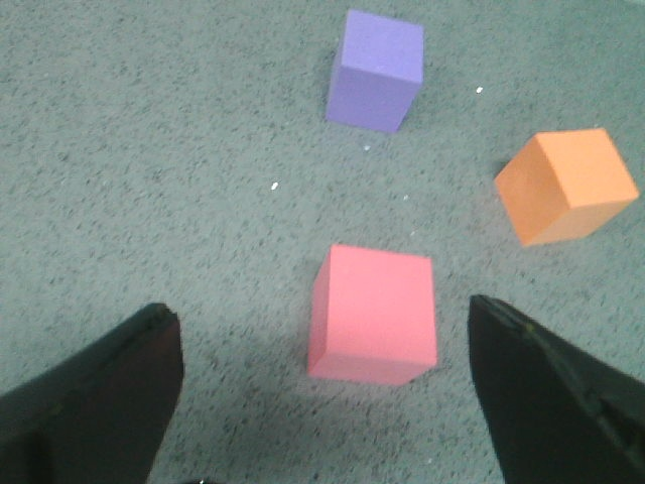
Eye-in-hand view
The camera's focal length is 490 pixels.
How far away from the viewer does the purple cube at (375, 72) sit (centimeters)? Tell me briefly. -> Estimated at 35.3 cm.
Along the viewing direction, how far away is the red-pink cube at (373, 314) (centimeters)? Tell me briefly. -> Roughly 26.4 cm.
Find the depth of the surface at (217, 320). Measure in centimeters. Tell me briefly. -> Looks like 30.8 cm.
